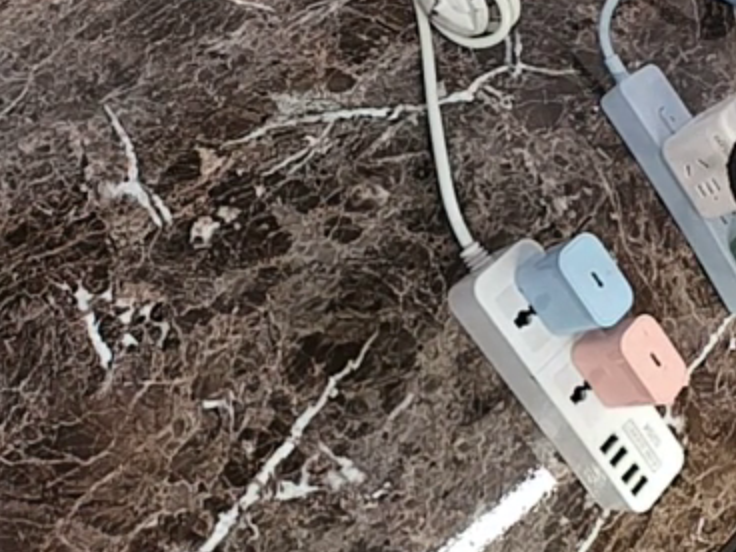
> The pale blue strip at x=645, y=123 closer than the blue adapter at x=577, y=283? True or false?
False
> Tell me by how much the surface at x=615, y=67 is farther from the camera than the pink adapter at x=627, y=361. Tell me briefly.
The surface at x=615, y=67 is 109 millimetres farther back.
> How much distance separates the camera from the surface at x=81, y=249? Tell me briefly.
The camera is 306 millimetres from the surface at x=81, y=249.
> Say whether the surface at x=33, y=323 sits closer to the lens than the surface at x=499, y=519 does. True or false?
True
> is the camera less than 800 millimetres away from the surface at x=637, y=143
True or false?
True
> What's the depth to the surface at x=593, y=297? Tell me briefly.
That's 297 millimetres.
